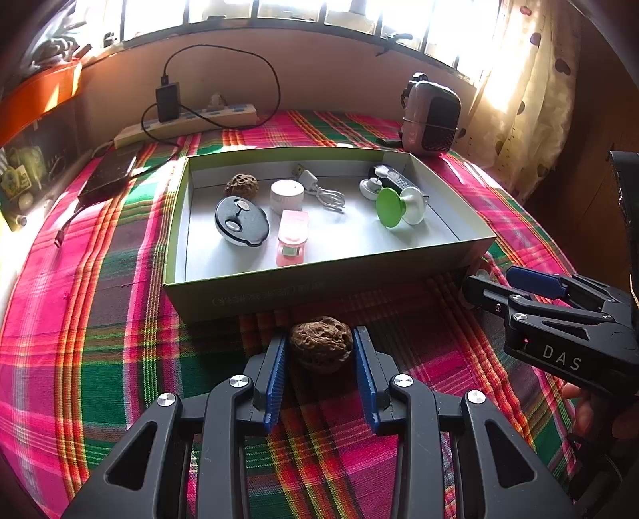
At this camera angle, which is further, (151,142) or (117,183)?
(151,142)

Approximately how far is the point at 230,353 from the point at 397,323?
0.10 metres

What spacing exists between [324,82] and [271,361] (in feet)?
1.83

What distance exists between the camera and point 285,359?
0.349 feet

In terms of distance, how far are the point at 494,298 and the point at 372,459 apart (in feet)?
0.37

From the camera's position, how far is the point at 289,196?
181mm

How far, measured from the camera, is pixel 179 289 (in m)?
0.10

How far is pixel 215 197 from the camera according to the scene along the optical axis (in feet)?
0.65

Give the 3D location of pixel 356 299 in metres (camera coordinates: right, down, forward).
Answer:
(0.024, 0.018, 0.153)

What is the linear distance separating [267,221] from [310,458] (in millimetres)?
162

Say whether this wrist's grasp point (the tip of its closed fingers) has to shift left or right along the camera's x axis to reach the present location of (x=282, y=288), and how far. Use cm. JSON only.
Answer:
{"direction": "left", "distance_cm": 1.8}

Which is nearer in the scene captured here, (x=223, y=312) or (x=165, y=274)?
(x=165, y=274)

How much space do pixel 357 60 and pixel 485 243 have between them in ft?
1.65

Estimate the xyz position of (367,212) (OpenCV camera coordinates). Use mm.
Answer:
(43, -52, 213)

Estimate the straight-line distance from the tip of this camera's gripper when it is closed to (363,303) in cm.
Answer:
3.8

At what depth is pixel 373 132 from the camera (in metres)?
0.41

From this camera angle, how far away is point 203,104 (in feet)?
1.22

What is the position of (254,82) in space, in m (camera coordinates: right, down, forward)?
(-0.132, -0.383, 0.378)

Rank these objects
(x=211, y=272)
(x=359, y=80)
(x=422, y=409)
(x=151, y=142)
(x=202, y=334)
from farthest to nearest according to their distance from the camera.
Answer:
(x=359, y=80), (x=151, y=142), (x=211, y=272), (x=202, y=334), (x=422, y=409)

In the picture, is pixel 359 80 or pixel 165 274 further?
pixel 359 80

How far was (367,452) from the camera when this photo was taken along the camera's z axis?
0.308 ft

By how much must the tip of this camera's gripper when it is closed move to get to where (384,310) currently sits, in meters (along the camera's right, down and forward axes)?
(0.042, -0.010, 0.020)

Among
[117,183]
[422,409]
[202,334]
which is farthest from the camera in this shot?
[117,183]

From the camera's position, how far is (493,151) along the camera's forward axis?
1.869 feet

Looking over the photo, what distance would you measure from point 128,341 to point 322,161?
8.89 inches

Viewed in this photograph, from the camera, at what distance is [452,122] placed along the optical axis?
31.6 centimetres

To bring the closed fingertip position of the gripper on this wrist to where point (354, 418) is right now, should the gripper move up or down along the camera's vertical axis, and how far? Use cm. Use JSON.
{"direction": "down", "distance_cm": 3.8}
